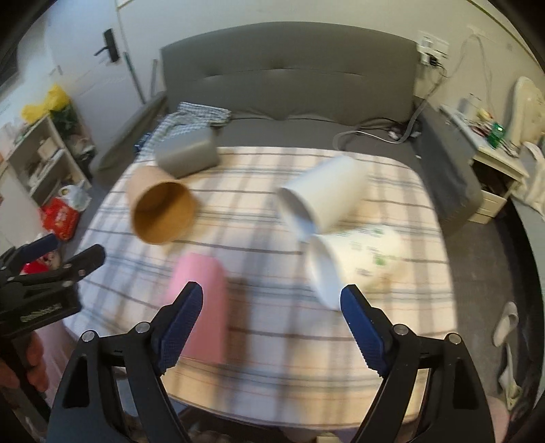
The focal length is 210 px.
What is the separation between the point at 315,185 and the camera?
0.665ft

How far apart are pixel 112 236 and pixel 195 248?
16.8cm

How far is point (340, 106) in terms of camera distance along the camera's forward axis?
72.6 centimetres

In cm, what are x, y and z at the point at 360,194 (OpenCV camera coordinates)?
(10.1, -3.9, 22.6)

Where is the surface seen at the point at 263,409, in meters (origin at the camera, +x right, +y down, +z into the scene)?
(-0.009, 0.168, 0.141)

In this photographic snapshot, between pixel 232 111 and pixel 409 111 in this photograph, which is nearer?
pixel 409 111

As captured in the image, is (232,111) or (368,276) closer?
(368,276)

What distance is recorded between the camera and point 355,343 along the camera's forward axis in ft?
0.565

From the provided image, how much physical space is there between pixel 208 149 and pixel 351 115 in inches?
27.84

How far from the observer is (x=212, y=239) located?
257 mm

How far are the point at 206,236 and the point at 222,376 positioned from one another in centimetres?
16.8

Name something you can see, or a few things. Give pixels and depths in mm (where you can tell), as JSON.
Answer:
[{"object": "pink cup", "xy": [212, 318], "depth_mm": 164}, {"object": "printed white cup", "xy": [354, 262], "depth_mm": 156}, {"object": "grey cup", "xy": [187, 153], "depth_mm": 292}, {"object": "plain white cup", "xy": [324, 198], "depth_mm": 199}, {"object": "bedside table", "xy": [491, 164]}, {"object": "brown cup", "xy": [160, 208], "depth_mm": 291}]

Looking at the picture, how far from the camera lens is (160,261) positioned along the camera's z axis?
242 mm

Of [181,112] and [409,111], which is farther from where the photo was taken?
[181,112]

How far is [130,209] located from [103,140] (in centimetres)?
180.7

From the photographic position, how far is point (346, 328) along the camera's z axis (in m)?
0.182

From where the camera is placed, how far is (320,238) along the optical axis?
0.176m

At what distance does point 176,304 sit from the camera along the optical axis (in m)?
0.088
